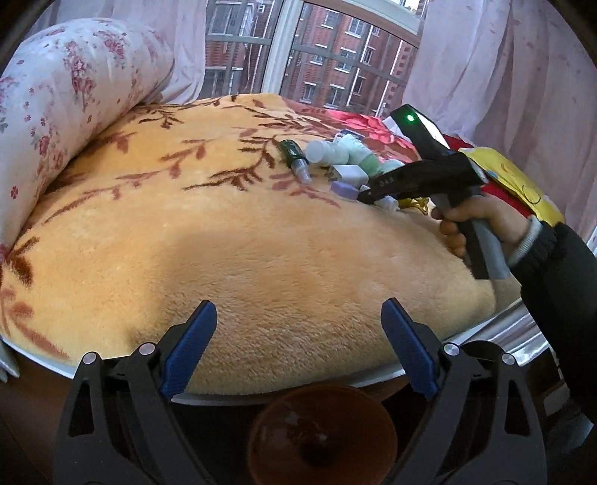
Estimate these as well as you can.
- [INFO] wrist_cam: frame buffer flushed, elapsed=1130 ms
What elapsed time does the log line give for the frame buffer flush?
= The log line gives an elapsed time of 1130 ms.
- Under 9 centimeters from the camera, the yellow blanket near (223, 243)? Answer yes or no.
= No
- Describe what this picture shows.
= A gripper with two jaws faces a soft, leaf-patterned cover by a window, where a hand at the right holds a dark handheld device near a cluster of small bottles and containers.
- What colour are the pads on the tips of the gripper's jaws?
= The pads on the gripper's jaws are blue.
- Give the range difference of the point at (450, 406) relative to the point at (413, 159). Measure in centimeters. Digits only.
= -52.5
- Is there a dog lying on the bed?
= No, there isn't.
